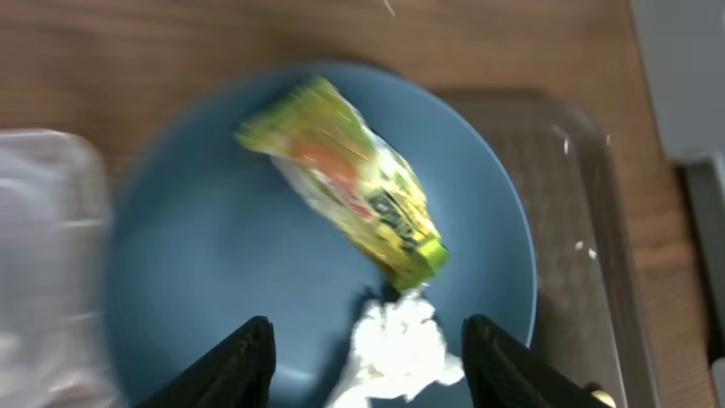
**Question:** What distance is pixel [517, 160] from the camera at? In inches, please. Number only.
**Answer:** 10.0

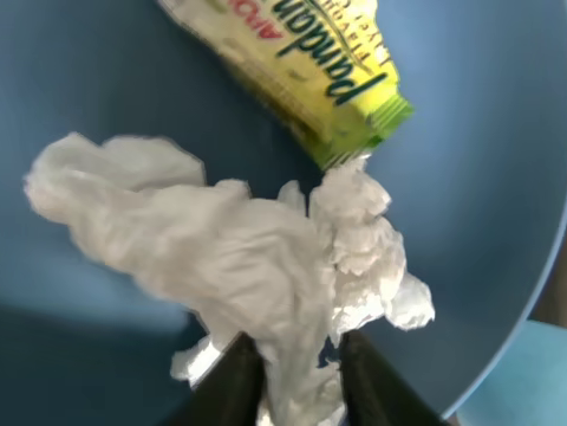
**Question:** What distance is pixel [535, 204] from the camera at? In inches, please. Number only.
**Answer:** 4.2

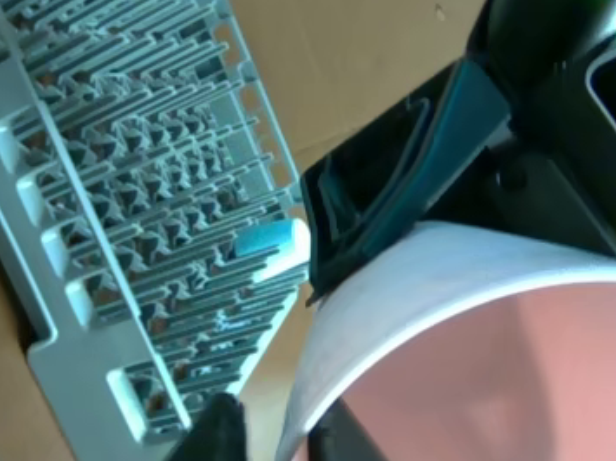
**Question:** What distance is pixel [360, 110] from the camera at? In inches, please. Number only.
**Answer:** 35.6

